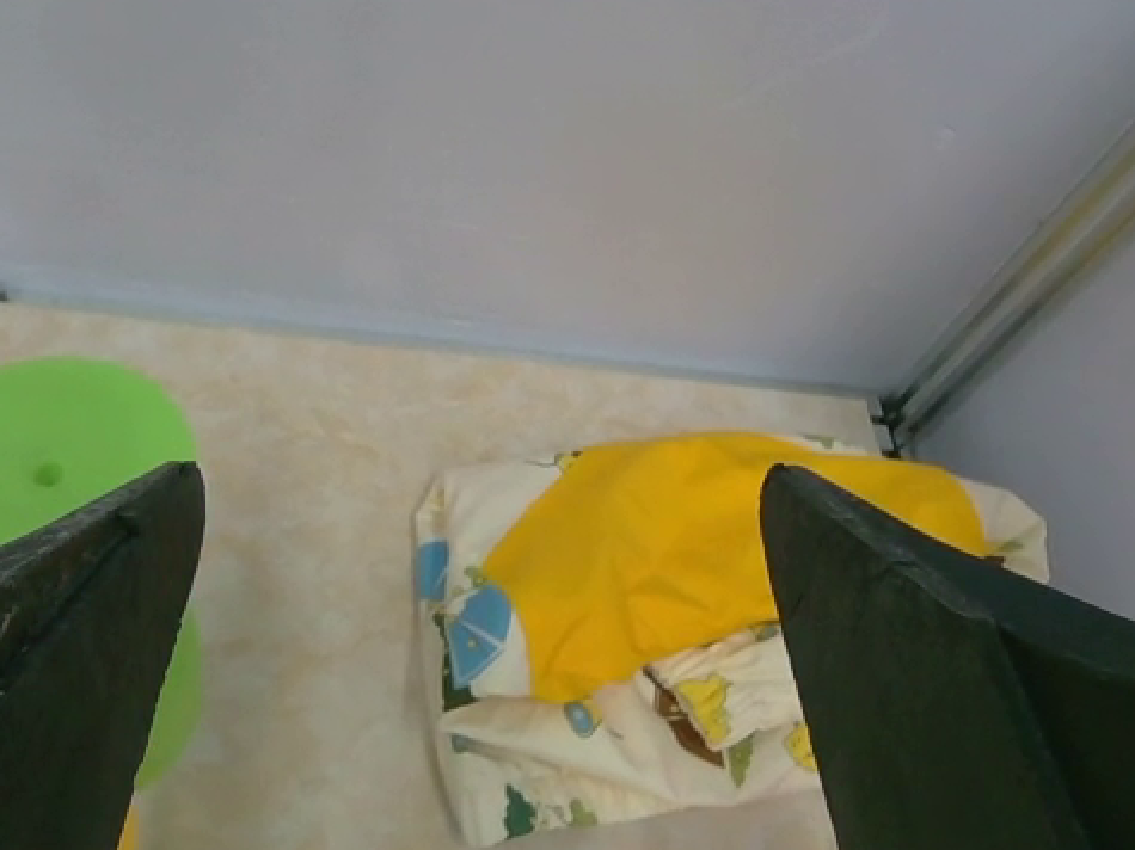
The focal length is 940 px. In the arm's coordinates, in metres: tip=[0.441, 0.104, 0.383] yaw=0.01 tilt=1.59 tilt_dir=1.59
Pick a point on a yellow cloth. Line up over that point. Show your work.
Yellow cloth: at (632, 567)
Where the gripper would land: below the picture
Gap right in the picture ≈ 0.132 m
Gap up in the picture ≈ 0.155 m
Picture right, in the arm's axes = (cos(yaw), sin(yaw)) = (cos(0.01), sin(0.01)) = (1.000, 0.010)
Picture up, in the arm's axes = (-sin(yaw), cos(yaw)) = (-0.010, 1.000)
Move = gap right × picture right + gap up × picture up = 0.132 × (1.000, 0.010) + 0.155 × (-0.010, 1.000) = (0.130, 0.156) m
New position = tip + move = (0.441, 0.104) + (0.130, 0.156) = (0.571, 0.260) m
Length of the move = √(0.130² + 0.156²) = 0.203 m
Lined up before the move (within 0.02 m)? 0.203 ≥ 0.02, so no
